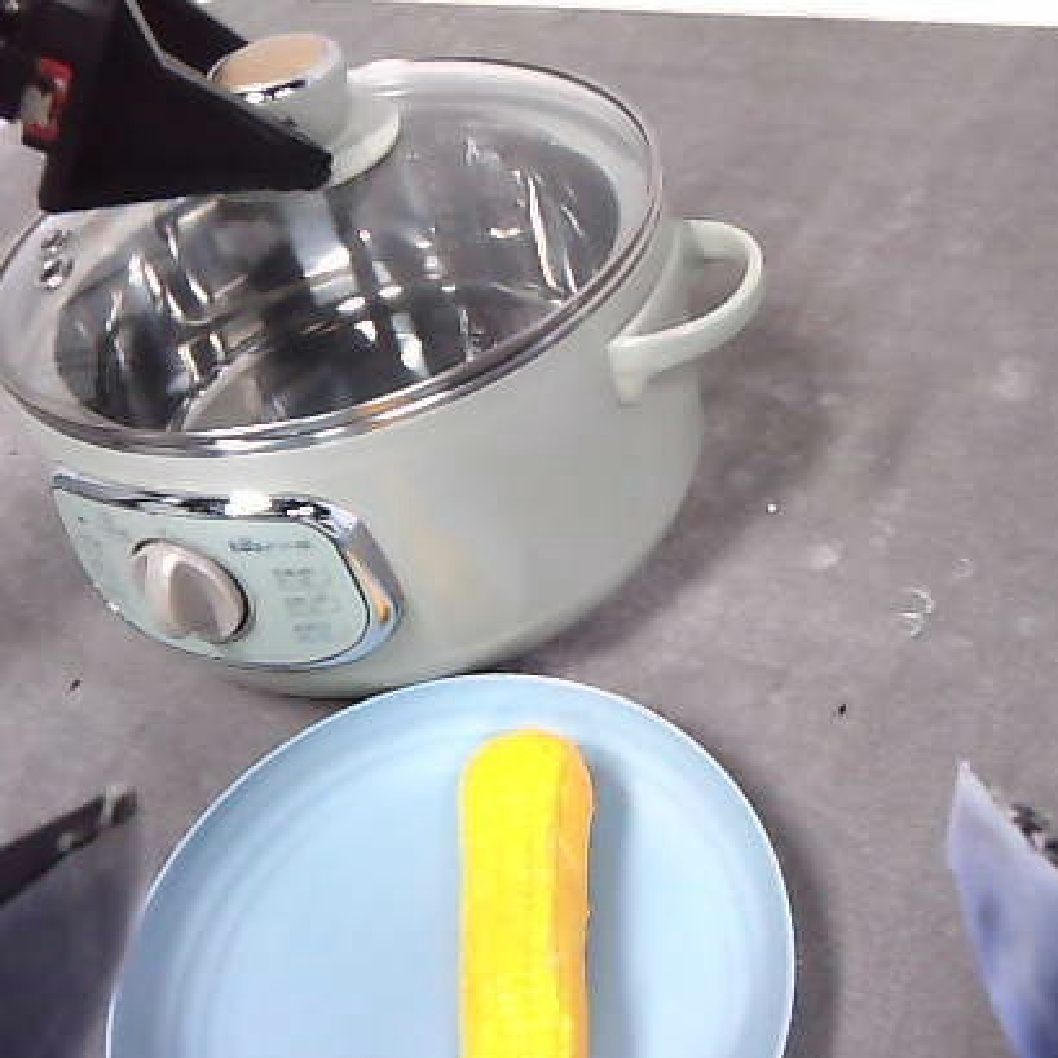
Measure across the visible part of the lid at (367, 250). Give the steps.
True span: about 22.6 cm
Edge pixels: (33, 410), (638, 122)
Apparent span = sqrt((638 - 33)^2 + (410 - 122)^2) = 670 px
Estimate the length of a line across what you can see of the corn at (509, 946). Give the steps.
True span: about 3.4 cm
Edge pixels: (461, 946), (583, 946)
Apparent span = 583 - 461 = 122 px
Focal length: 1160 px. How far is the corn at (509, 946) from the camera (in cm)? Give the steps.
Distance from the camera = focal length * true span / apparent span = 1160 * 3.4 / 122 = 32.3 cm
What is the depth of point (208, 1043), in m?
0.347
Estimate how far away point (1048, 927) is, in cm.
11.2
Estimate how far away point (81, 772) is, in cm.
43.5
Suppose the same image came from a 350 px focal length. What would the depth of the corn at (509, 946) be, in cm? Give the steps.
Distance from the camera = focal length * true span / apparent span = 350 * 3.4 / 122 = 9.8 cm
